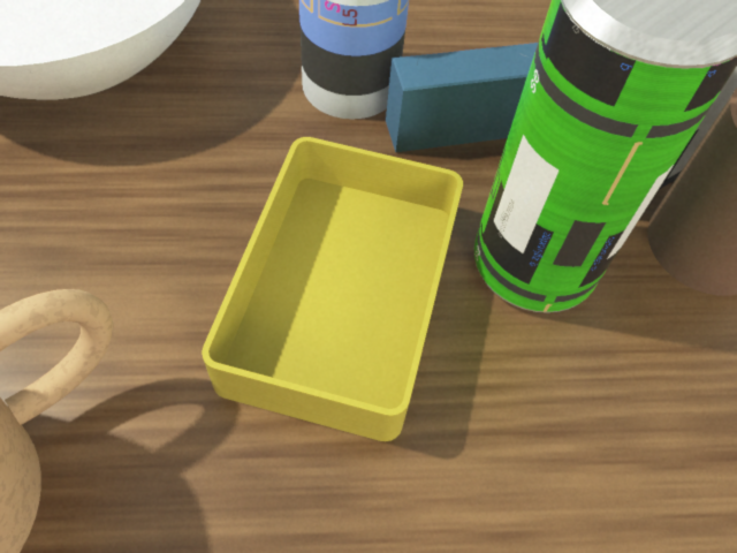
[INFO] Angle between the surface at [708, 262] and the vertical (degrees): 0 deg
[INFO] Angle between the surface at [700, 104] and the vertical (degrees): 1 deg
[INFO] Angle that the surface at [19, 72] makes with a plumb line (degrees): 11 deg
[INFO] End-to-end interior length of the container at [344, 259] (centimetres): 10.6 cm
